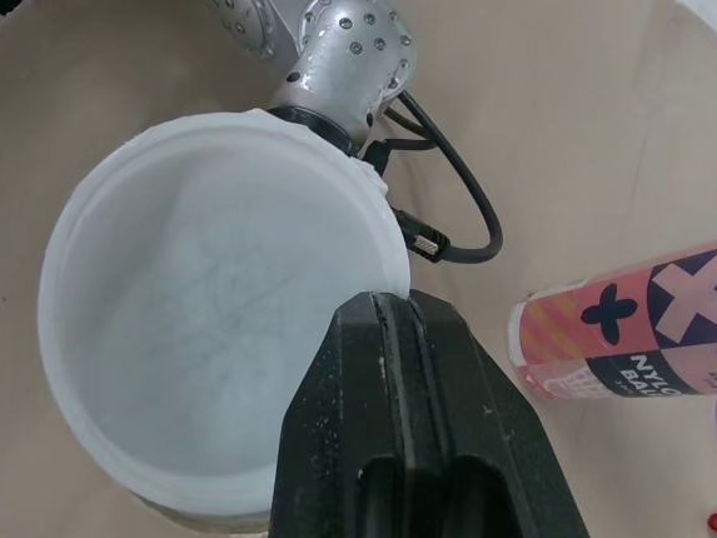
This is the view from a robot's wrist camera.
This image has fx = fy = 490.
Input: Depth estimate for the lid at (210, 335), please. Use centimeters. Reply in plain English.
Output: The depth of the lid at (210, 335) is 11.4 cm.
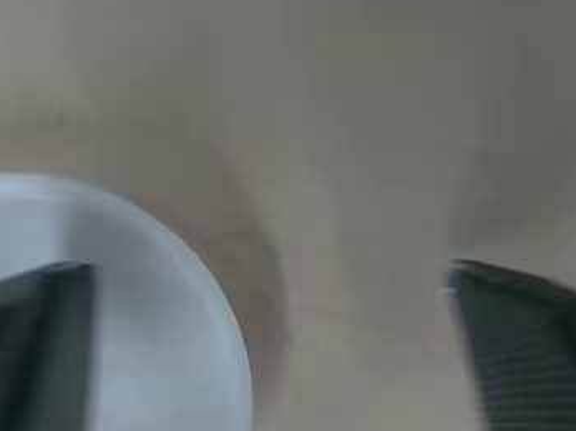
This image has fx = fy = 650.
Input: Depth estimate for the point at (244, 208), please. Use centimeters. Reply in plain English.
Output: The depth of the point at (244, 208) is 10.1 cm.
